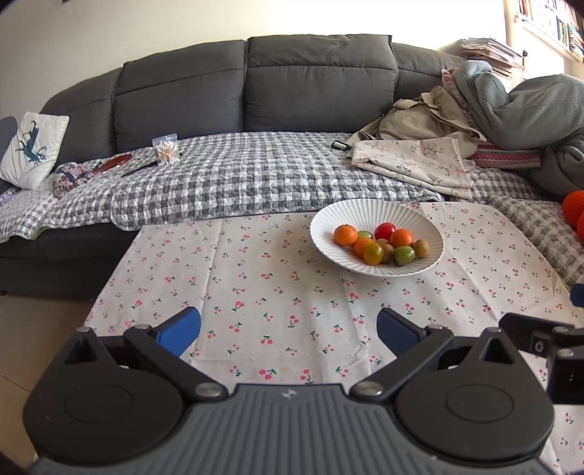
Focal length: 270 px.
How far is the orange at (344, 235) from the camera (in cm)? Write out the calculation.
Real size ≈ 3.5 cm
Edge pixels: (333, 235), (357, 235)
Size in pixels = 357 - 333 = 24 px
Depth = focal length · real size / size in pixels = 270 · 3.5 / 24 = 39.4 cm
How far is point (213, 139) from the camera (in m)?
0.856
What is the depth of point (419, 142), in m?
0.664
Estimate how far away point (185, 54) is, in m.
0.864
